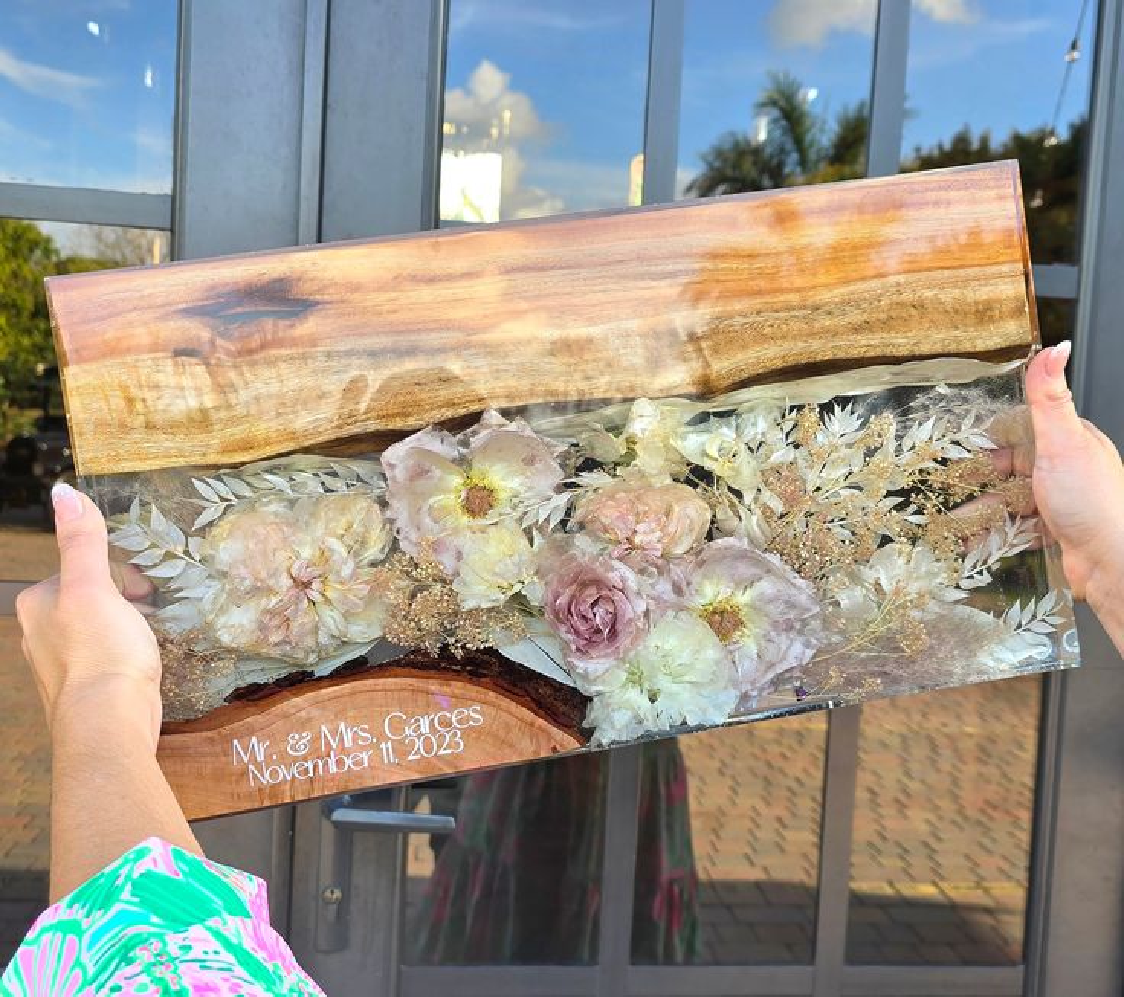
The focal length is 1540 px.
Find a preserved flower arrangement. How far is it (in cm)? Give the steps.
Location: (567, 475)
Edges: (116, 536), (1025, 422)
Span in the image = sqrt((1025 - 116)^2 + (536 - 422)^2) = 916 px
Real span ≈ 46.8 cm
Depth = focal length * real span / span in the image = 1540 * 46.8 / 916 = 78.7 cm
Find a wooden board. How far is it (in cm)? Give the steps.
Location: (506, 353)
Edges: (86, 475), (1017, 185)
Span in the image = sqrt((1017 - 86)^2 + (475 - 185)^2) = 975 px
Real span ≈ 49.2 cm
Depth = focal length * real span / span in the image = 1540 * 49.2 / 975 = 77.7 cm
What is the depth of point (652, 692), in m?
0.791
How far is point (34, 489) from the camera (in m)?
0.920
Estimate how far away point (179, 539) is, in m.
0.774
